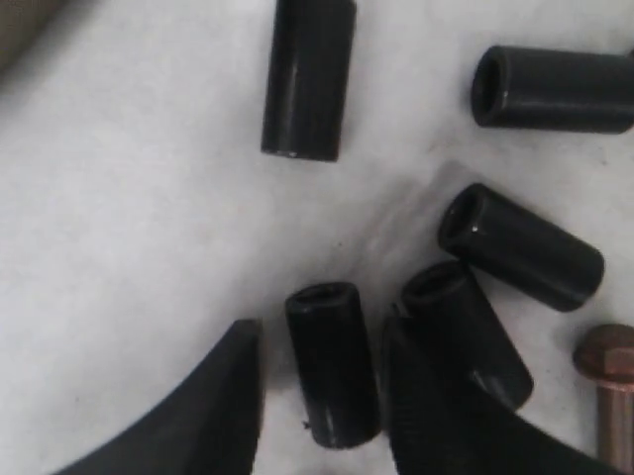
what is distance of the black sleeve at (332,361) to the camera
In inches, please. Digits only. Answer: 4.4
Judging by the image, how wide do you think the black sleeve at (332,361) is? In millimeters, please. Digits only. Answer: 18
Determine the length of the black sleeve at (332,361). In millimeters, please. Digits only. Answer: 38
